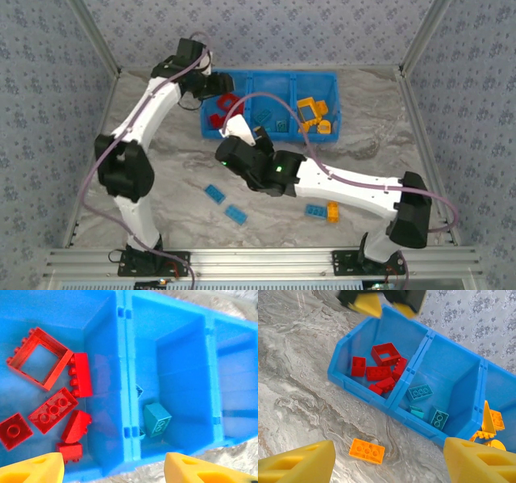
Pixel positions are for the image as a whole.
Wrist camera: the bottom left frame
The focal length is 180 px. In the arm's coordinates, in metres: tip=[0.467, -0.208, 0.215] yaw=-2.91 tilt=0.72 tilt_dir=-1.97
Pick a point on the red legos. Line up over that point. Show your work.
Red legos: pixel (53, 410)
Going straight down, the gripper lands at: (52, 432)
Error right in the image ≈ -0.002 m
Error up in the image ≈ 0.031 m
Image right, in the arm's axes = (cos(yaw), sin(yaw)) = (cos(-2.91), sin(-2.91)) = (-0.973, -0.230)
Image up, in the arm's axes = (-sin(yaw), cos(yaw)) = (0.230, -0.973)
Move = error right × image right + error up × image up = -0.002 × (-0.973, -0.230) + 0.031 × (0.230, -0.973) = (0.009, -0.030) m
New position = tip + move = (0.467, -0.208) + (0.009, -0.030) = (0.476, -0.238) m
Distance to move = √(0.009² + (-0.030)²) = 0.031 m
Lined up to begin with (within 0.02 m)? 0.031 ≥ 0.02, so no
